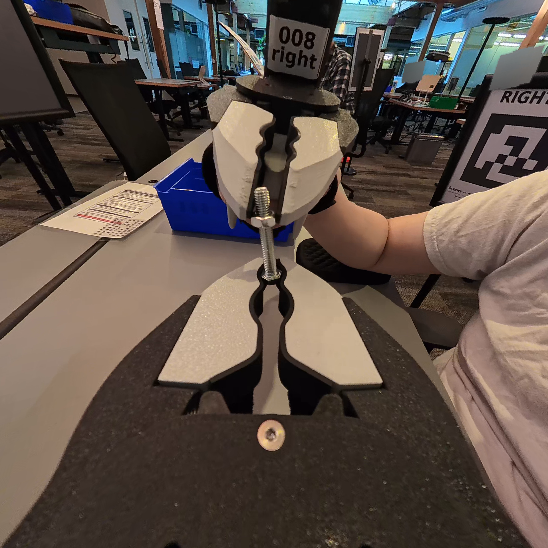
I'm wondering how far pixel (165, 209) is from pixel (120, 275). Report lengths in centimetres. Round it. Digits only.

17

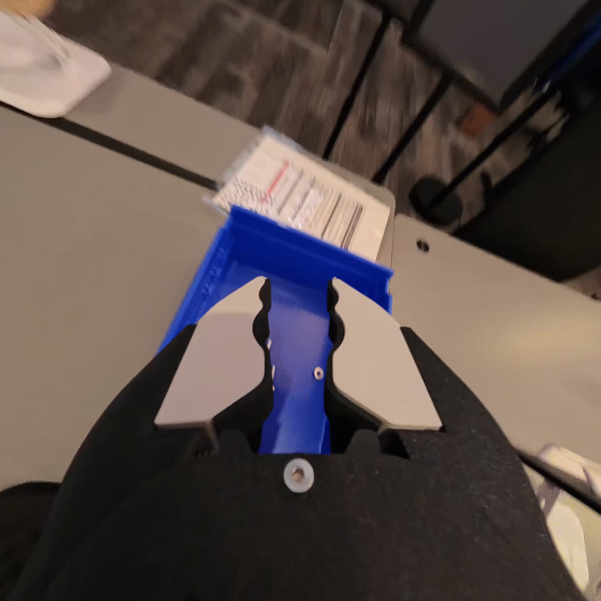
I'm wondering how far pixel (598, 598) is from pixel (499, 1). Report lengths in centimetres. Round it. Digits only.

90

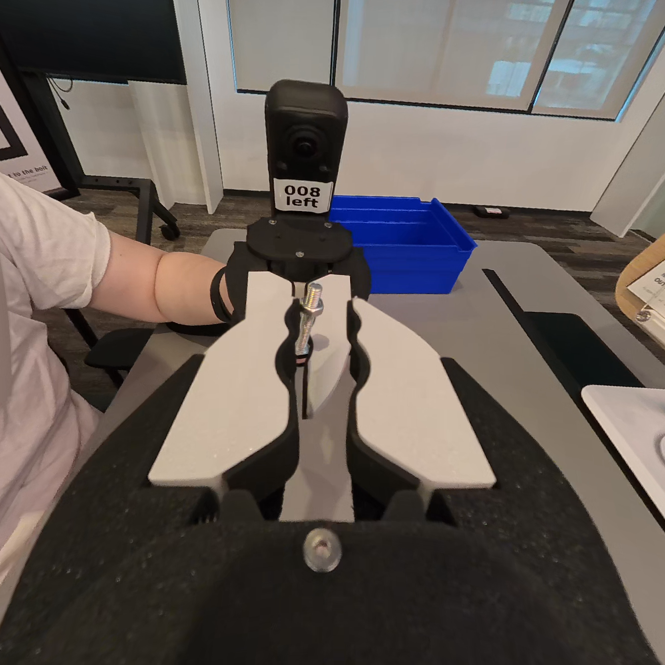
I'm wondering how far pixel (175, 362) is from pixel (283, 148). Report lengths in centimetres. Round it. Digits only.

34

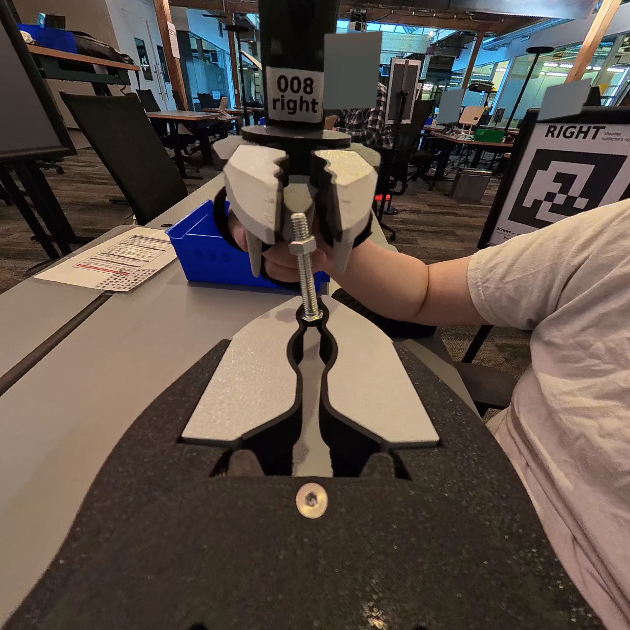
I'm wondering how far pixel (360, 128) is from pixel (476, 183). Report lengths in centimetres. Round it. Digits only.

270

